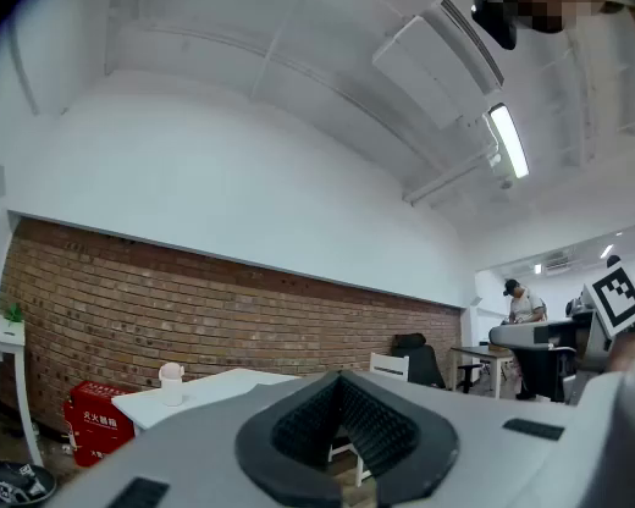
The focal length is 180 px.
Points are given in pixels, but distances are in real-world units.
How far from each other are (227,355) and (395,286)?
156.9cm

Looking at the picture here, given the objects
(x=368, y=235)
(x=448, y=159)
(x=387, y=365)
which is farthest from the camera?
(x=448, y=159)

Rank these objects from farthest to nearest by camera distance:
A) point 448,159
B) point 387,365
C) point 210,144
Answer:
point 448,159 > point 210,144 > point 387,365

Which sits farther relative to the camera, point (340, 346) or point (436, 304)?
point (436, 304)

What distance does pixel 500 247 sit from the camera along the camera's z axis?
95.64 inches

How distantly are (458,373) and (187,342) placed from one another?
3.420 metres

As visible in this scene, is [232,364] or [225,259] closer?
[232,364]

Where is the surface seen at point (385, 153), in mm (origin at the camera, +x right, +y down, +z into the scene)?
(838, -1315, 2152)

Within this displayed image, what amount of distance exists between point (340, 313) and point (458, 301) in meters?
2.280

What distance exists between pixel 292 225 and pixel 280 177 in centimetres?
43.1

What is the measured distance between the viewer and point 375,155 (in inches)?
86.49

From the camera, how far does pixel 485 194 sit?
2443mm

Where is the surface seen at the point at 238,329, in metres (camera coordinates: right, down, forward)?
(-0.519, 0.475, 1.096)

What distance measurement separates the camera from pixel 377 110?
173.8cm

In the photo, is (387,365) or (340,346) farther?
(340,346)

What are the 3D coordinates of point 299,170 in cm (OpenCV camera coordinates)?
(-16.3, -74.2, 158.8)

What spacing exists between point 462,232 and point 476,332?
6.668 feet

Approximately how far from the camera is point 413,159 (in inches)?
85.39

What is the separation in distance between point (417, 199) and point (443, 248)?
97.5 centimetres

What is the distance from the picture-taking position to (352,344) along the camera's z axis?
1436mm

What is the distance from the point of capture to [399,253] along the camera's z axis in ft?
6.320

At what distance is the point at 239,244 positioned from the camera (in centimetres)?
115.1

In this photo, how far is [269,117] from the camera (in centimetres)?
162.5
